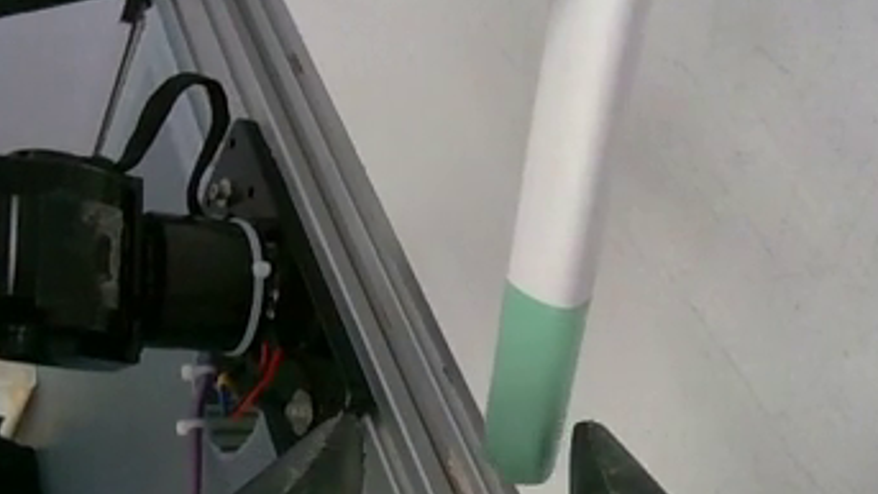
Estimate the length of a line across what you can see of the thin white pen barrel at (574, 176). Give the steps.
True span ≈ 1.1 cm
Edge pixels: (524, 168), (605, 182)
Span in the image = √((605 - 524)² + (182 - 168)²) = 82 px
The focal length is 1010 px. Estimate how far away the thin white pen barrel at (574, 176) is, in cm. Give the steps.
Depth = focal length · true span / span in the image = 1010 · 1.1 / 82 = 13.5 cm
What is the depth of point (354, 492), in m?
0.15
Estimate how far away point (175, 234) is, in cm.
43.8
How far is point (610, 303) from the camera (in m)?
0.30
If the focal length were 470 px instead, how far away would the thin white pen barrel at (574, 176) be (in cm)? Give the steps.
Depth = focal length · true span / span in the image = 470 · 1.1 / 82 = 6.3 cm
